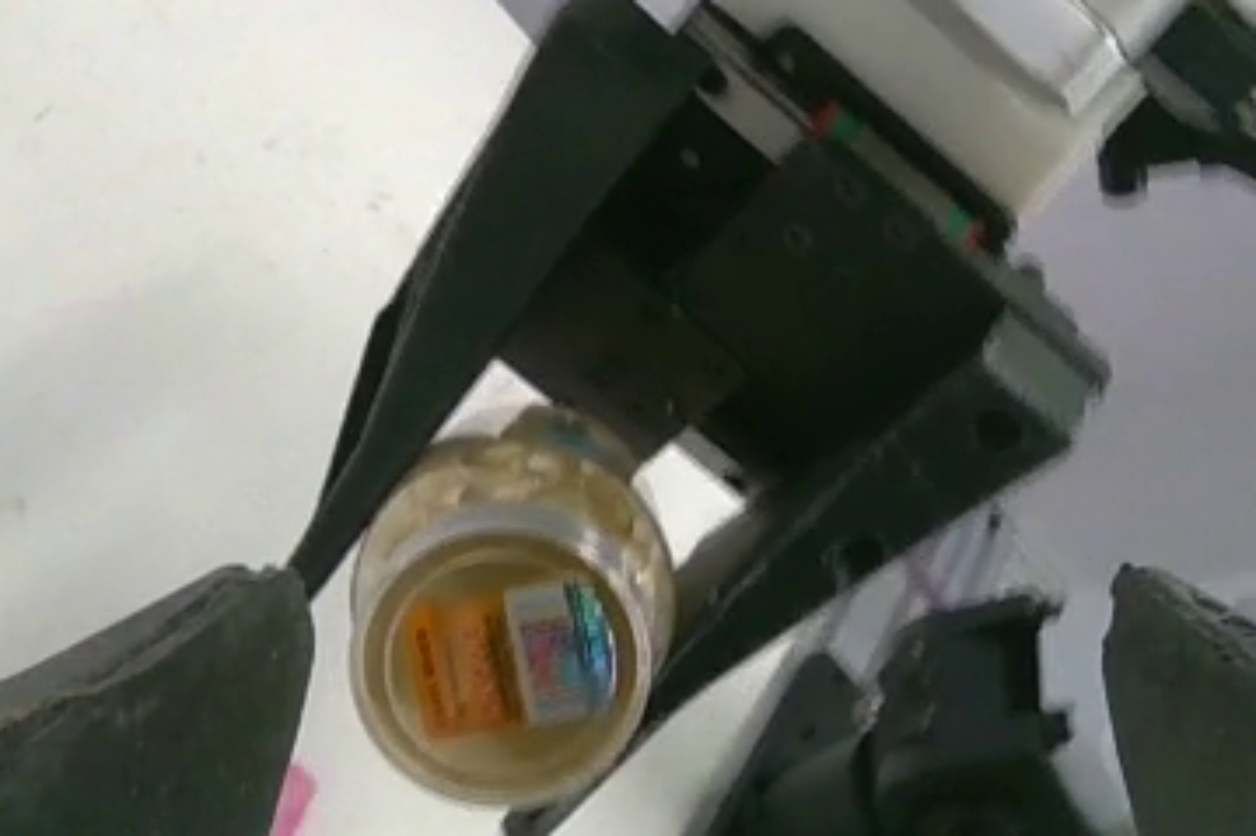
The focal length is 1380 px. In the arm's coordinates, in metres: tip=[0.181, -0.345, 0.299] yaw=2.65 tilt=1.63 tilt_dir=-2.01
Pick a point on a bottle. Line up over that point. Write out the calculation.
Bottle: at (512, 571)
Where the gripper would land: (408, 801)
Offset right in the image: about -0.004 m
Offset up in the image: about 0.020 m
Image right, in the arm's axes = (cos(yaw), sin(yaw)) = (cos(2.65), sin(2.65)) = (-0.882, 0.472)
Image up, in the arm's axes = (-sin(yaw), cos(yaw)) = (-0.472, -0.882)
Move = offset right * image right + offset up * image up = -0.004 * (-0.882, 0.472) + 0.020 * (-0.472, -0.882) = (-0.006, -0.020) m
Goal = tip + move = (0.181, -0.345) + (-0.006, -0.020) = (0.175, -0.365) m
Distance to move = sqrt((-0.006)^2 + (-0.020)^2) = 0.021 m
Lined up to begin with (within 0.02 m)? 0.021 >= 0.02, so no
